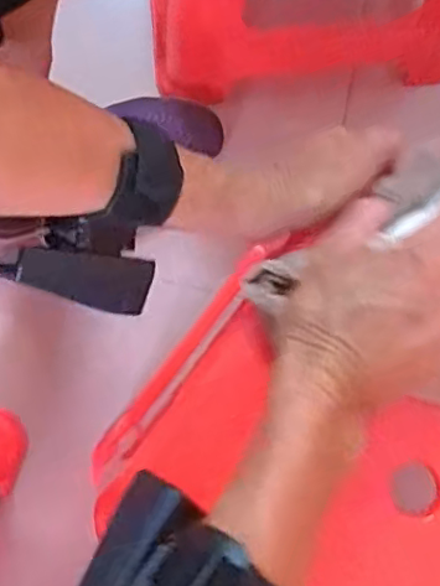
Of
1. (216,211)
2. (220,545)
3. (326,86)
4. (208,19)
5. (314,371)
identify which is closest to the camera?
(220,545)

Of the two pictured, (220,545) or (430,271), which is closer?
(220,545)

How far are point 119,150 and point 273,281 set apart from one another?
11.3 centimetres

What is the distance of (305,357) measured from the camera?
0.305 m

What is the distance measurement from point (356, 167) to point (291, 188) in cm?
4.1

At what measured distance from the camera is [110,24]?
802 millimetres

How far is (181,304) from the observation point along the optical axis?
0.672 m

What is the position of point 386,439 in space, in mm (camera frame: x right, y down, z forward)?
(86, 73, 383)

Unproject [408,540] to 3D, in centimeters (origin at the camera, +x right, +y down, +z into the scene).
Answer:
(9.3, 12.0, 37.6)

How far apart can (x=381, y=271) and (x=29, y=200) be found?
0.515ft

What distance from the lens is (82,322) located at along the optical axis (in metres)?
0.679

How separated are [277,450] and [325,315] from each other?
0.207 ft

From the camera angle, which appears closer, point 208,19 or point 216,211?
point 216,211

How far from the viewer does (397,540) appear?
376 mm

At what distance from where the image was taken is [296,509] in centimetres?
28.3

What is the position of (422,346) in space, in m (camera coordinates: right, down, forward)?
(0.088, 0.022, 0.317)

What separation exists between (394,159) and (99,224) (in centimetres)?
16.9

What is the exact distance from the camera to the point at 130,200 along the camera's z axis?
1.038ft

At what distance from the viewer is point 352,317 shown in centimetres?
31.2

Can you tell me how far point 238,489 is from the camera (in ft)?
0.912

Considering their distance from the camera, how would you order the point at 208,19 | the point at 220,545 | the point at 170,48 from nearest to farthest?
the point at 220,545 < the point at 208,19 < the point at 170,48

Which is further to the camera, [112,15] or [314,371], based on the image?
[112,15]

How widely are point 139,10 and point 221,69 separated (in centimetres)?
23.9
